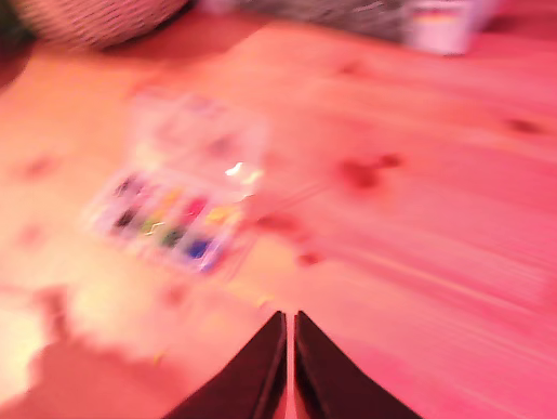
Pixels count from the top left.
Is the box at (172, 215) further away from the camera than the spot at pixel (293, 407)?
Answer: Yes
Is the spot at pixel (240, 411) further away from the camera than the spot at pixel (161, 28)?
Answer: No
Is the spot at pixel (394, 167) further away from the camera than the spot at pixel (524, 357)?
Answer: Yes
